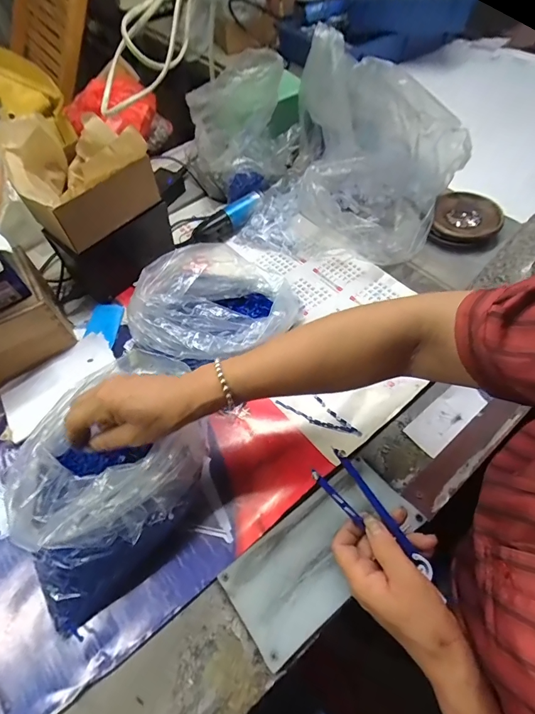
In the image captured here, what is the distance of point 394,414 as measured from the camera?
0.468 metres

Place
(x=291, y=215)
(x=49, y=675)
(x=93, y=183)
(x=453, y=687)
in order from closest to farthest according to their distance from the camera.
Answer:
(x=453, y=687)
(x=49, y=675)
(x=93, y=183)
(x=291, y=215)

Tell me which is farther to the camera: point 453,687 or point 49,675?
point 49,675

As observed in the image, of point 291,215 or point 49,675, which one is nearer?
point 49,675

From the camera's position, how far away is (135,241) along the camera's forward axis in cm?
58.5

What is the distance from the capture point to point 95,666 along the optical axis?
1.168 ft

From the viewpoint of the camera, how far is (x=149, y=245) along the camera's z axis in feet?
1.980

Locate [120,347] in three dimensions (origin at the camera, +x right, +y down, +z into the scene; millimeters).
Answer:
(-212, -14, 558)

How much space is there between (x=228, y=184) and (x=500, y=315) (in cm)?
57.5

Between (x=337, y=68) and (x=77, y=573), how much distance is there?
67.5 cm

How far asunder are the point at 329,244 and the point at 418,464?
37.8 centimetres

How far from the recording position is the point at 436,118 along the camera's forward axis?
1.830 feet

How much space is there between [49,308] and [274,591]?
425 mm

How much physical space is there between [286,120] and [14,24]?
1339 mm

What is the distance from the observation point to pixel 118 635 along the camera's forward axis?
36.9cm

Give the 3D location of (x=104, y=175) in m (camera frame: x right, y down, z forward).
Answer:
(-0.204, -0.227, 0.484)

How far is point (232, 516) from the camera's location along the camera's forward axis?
0.422 metres

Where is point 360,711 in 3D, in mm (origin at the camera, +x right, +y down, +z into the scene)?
(178, 680, 741)

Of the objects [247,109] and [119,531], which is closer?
[119,531]

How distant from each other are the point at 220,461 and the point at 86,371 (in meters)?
0.234

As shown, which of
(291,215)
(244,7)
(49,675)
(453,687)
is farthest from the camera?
(244,7)

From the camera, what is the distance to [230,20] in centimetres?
107.6

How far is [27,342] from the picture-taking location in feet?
1.687
